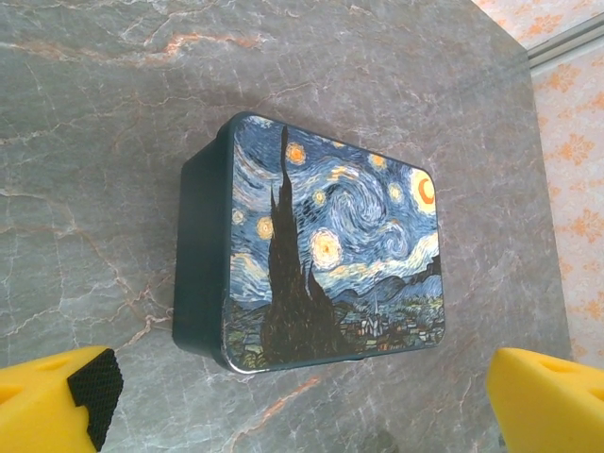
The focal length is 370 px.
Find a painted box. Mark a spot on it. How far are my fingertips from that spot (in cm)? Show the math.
Where the fingertips would meet: at (302, 364), depth ≈ 9.4 cm
Painted box: at (330, 256), depth ≈ 20.8 cm
Ahead = object depth − fingertip depth = 20.8 − 9.4 = 11.4 cm
Right of the fingertips ≈ 1.7 cm
Down from the fingertips ≈ -1.9 cm
Distance = √(ahead² + right² + down²) = √(11.4² + 1.7² + (-1.9)²) = 11.7 cm
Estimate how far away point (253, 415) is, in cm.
24.4
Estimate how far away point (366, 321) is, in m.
0.216
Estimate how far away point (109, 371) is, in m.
0.091
